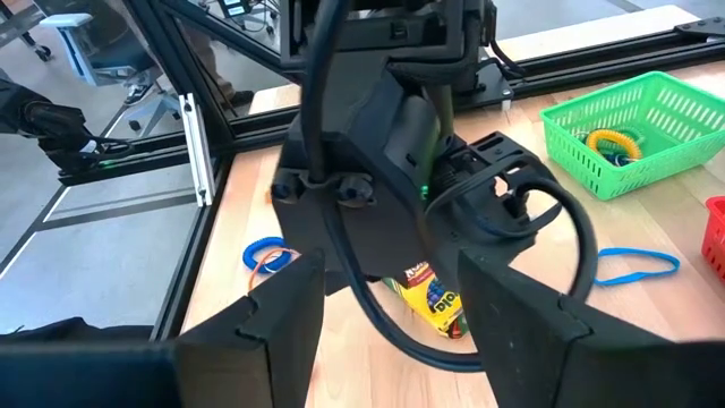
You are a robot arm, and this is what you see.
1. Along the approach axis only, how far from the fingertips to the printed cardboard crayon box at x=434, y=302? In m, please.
0.161 m
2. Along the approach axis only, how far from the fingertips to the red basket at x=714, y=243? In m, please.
0.165 m
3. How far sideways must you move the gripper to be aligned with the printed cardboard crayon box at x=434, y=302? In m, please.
Right 0.050 m
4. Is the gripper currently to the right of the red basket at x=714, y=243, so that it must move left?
No
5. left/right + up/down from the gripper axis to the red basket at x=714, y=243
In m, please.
Right 0.270 m / down 0.077 m
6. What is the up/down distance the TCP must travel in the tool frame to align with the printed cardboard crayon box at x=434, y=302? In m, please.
Down 0.129 m
